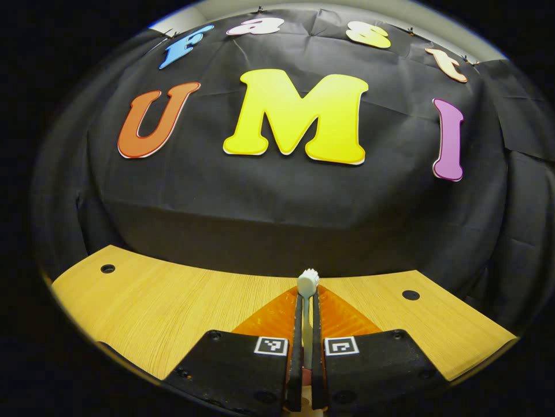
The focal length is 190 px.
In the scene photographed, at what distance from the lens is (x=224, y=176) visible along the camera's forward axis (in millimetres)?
398

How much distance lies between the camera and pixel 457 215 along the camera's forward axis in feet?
1.24

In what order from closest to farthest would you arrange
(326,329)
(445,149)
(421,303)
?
(326,329) → (421,303) → (445,149)

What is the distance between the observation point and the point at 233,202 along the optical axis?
1.321ft

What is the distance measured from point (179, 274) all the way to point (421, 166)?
0.69 metres

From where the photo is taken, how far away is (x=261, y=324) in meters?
0.08

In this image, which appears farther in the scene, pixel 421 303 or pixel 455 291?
pixel 455 291

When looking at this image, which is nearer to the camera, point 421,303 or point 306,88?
point 421,303

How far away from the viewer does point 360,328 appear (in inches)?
2.69

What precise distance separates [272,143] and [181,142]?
23.1cm

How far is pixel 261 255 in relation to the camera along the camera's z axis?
417 millimetres

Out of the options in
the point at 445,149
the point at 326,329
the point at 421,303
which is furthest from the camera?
the point at 445,149

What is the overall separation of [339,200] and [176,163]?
407mm

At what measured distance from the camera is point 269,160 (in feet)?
1.30

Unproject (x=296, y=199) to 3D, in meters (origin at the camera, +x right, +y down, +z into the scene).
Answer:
(0.041, -0.022, 0.403)

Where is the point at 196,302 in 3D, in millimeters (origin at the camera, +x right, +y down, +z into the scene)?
(-165, 199, 289)

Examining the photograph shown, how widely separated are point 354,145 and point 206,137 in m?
0.35

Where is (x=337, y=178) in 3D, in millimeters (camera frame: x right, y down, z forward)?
(135, -78, 399)

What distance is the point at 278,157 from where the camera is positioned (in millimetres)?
395

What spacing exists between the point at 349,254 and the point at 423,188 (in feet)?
0.96

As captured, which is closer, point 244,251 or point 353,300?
point 353,300

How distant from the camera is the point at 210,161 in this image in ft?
1.29
